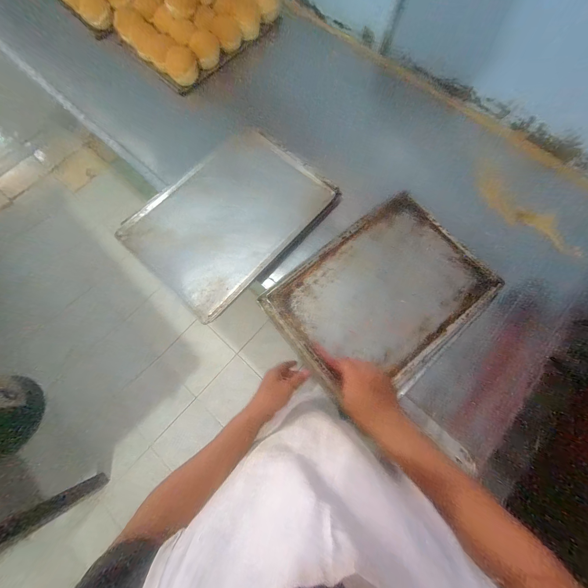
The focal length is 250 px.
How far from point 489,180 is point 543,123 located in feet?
0.575

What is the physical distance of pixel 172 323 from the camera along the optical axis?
4.492 feet

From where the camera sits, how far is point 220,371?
1.366m

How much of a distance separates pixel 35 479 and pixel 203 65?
1930 mm

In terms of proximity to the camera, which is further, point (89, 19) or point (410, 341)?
point (89, 19)

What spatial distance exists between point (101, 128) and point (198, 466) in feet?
3.256

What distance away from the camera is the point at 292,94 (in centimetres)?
89.4

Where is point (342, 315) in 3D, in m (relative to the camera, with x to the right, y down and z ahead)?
(0.111, 0.049, 0.570)

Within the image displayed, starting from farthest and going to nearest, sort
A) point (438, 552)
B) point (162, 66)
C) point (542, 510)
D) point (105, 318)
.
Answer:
point (105, 318), point (162, 66), point (542, 510), point (438, 552)

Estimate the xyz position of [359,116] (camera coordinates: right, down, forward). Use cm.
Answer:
(23.3, -63.4, 89.0)

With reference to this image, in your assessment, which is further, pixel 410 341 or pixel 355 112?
pixel 355 112

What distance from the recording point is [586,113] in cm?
62.6

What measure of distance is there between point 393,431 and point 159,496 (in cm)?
35.8

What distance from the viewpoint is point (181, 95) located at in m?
0.800

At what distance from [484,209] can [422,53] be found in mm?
509

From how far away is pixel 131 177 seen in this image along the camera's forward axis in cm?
146.2

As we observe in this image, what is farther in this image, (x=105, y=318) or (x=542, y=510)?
(x=105, y=318)

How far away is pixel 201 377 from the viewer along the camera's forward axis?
1.368 m

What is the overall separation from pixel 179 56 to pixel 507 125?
3.224ft

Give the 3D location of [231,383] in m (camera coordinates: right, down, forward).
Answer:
(-0.342, 0.486, 1.352)

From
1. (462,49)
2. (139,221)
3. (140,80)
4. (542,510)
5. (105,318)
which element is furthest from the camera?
(105,318)

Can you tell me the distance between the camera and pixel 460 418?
1.720 feet

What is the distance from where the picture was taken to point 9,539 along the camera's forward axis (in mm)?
1085
